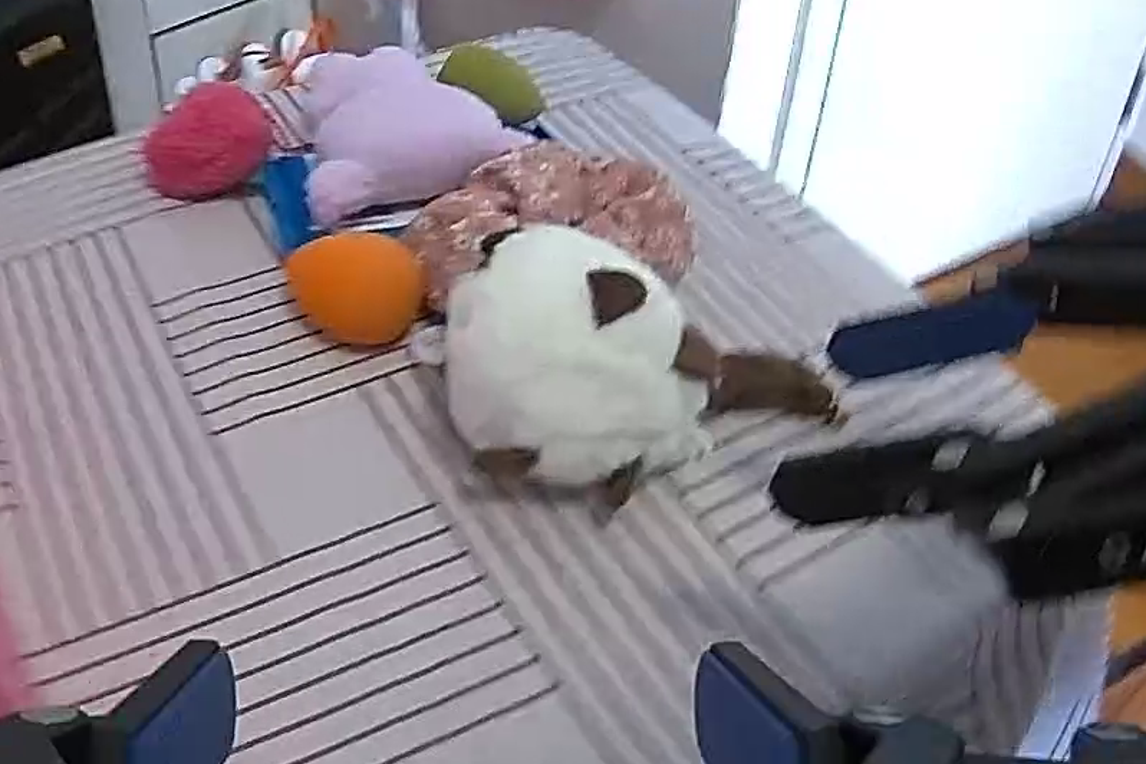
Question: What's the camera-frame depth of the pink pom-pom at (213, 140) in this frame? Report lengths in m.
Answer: Approx. 0.44 m.

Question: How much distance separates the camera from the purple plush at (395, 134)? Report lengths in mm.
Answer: Approx. 411 mm.

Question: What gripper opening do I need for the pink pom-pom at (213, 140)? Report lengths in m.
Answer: Approx. 0.06 m.

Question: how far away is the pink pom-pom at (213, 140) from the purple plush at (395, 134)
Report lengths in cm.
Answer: Approx. 8 cm.

